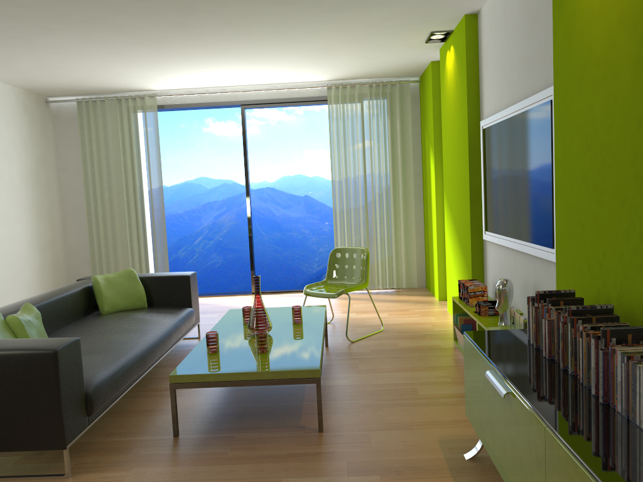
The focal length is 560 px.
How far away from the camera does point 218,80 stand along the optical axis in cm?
645

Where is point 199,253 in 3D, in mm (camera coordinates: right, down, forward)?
(-2862, 288, 13118)

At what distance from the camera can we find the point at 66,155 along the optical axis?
23.4ft

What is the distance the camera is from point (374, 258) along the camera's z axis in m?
6.99

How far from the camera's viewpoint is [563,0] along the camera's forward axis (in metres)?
2.56

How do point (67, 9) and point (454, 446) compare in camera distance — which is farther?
point (67, 9)

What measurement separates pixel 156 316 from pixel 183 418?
1.30 m

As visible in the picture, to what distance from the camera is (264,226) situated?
13.3m

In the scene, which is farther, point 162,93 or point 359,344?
point 162,93

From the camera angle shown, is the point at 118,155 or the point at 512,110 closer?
the point at 512,110

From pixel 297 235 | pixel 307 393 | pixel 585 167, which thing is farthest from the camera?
pixel 297 235

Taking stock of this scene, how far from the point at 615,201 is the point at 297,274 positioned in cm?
1145

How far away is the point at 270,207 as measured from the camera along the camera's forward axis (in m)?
13.3

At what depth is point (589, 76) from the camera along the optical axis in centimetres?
233

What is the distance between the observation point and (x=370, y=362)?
4149 millimetres

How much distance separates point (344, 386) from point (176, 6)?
287 centimetres

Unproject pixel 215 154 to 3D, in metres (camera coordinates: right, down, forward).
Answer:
(-2.49, -2.02, 13.05)

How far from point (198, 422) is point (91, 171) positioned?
189 inches

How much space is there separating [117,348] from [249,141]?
10.1 metres

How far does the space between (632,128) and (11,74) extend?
5782mm

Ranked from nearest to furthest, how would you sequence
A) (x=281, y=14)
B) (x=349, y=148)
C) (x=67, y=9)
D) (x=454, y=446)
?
(x=454, y=446)
(x=67, y=9)
(x=281, y=14)
(x=349, y=148)

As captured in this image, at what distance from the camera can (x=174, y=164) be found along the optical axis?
1277 cm

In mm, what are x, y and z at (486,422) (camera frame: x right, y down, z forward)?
(677, 744, 2278)
